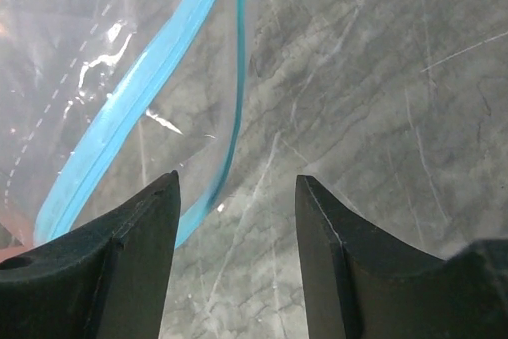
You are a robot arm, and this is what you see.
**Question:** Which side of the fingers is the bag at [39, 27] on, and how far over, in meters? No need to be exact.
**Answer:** left 0.13 m

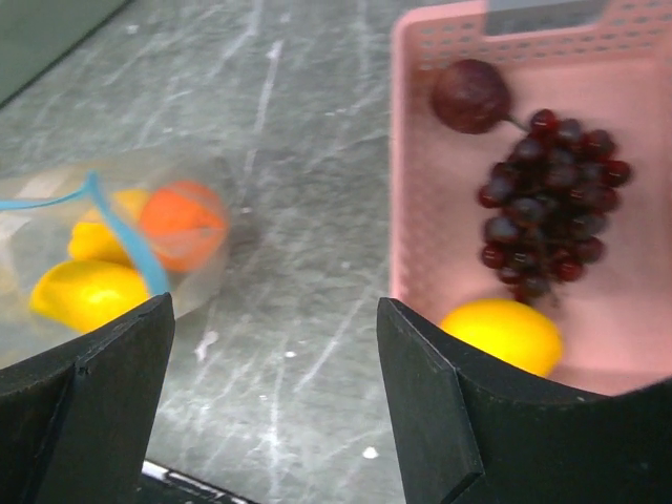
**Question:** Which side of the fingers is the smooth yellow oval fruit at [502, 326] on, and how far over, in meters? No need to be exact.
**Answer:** right 0.15 m

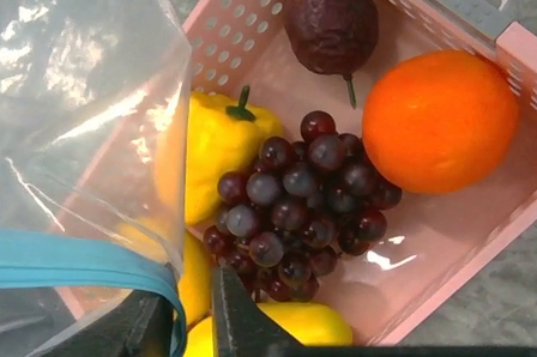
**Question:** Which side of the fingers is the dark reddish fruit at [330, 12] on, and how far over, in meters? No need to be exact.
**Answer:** right 0.07 m

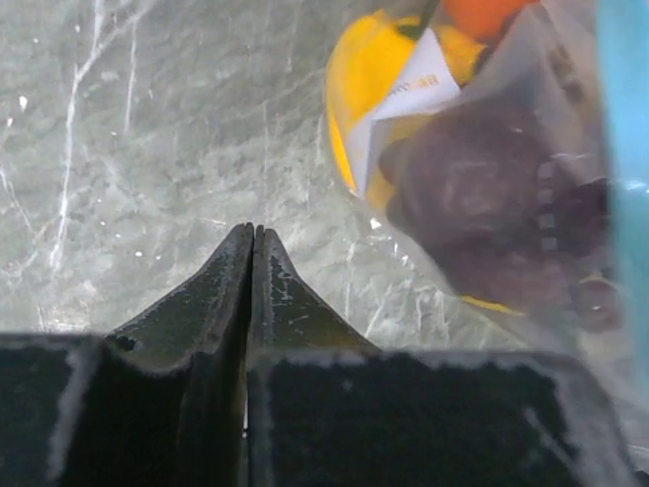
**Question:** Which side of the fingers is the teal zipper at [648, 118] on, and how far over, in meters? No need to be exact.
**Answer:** right 0.08 m

